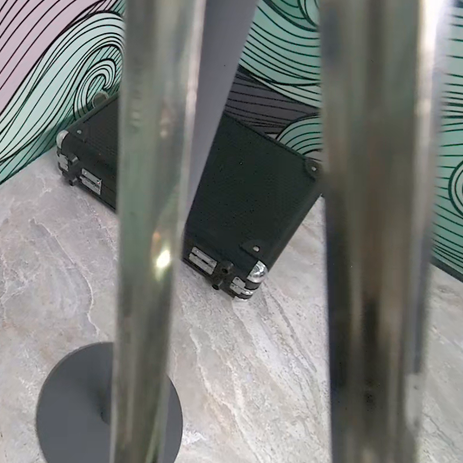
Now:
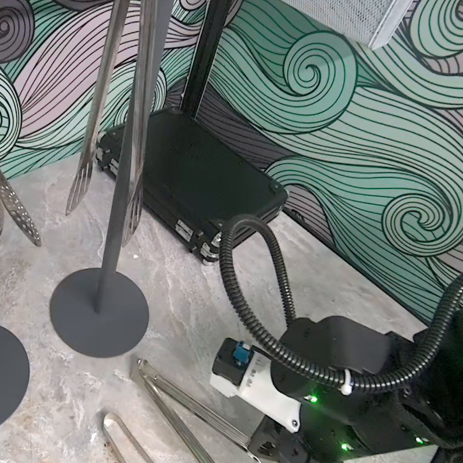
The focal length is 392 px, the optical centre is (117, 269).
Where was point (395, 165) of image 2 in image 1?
out of view
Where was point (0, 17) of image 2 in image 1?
out of view
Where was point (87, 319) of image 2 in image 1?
[95, 437]
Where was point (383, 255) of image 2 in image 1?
[450, 229]
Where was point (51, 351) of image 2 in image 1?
out of view
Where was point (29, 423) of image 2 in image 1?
out of view
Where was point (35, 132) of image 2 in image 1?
out of view
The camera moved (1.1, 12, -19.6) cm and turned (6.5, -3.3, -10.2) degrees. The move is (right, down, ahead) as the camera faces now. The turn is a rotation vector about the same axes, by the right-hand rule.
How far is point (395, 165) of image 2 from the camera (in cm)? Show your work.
In image 1: out of view, so can't triangulate
Estimated depth ≈ 65.1 cm
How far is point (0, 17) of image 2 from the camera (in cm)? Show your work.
In image 1: out of view, so can't triangulate
Estimated depth ≈ 54.2 cm
